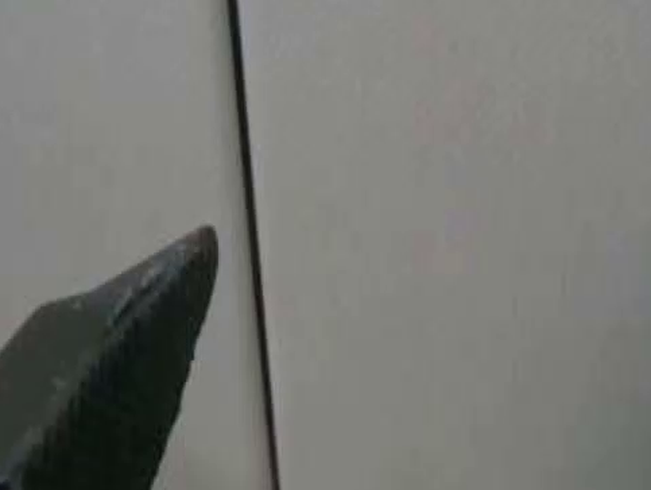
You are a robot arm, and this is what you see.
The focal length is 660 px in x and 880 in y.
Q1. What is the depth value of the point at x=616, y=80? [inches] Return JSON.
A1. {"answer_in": 15.4}

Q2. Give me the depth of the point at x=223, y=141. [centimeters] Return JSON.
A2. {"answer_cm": 49.7}

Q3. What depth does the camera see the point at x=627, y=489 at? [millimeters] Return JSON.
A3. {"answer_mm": 520}

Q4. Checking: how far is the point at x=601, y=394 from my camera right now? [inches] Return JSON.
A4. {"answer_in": 19.2}

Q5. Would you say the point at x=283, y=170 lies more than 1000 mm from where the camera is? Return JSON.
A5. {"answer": false}

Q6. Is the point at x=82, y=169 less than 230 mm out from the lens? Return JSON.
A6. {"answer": false}

